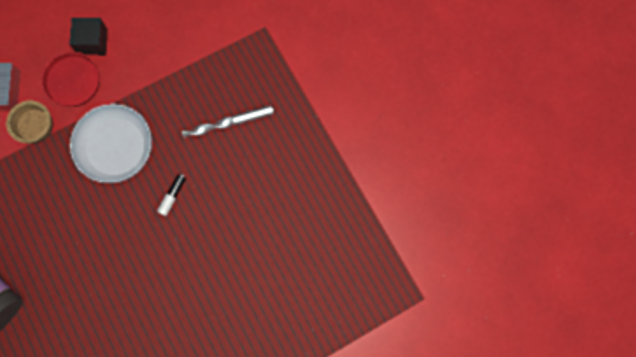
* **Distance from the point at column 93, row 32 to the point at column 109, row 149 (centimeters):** 12.5 cm
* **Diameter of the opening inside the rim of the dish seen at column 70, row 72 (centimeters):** 5.8 cm
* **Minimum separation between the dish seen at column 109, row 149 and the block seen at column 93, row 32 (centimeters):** 6.4 cm
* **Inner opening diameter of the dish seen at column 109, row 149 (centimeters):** 8.0 cm
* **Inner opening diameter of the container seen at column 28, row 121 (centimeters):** 3.7 cm
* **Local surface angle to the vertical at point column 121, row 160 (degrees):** 90 deg
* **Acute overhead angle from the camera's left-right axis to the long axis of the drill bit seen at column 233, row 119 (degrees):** 18 deg
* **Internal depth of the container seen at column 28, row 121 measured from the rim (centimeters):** 1.4 cm
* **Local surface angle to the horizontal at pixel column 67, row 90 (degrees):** 0 deg
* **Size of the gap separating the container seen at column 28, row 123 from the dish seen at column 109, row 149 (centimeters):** 2.6 cm
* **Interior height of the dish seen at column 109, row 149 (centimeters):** 1.8 cm
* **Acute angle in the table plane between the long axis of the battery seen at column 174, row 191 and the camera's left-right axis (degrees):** 64 deg
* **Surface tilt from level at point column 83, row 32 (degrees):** 0 deg
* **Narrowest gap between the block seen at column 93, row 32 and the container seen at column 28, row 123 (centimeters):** 6.8 cm
